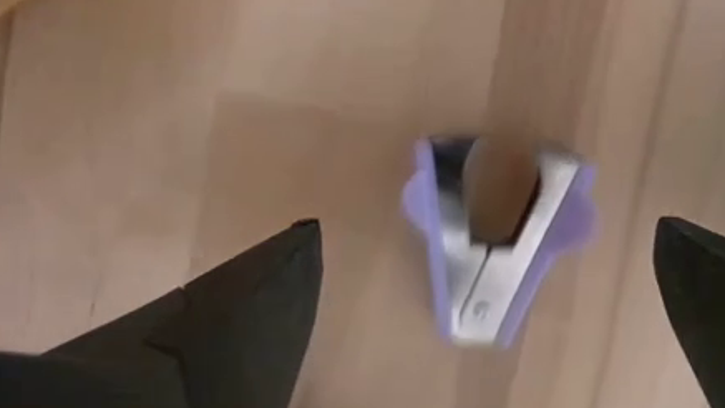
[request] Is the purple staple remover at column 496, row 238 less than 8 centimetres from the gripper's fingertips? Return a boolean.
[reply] true
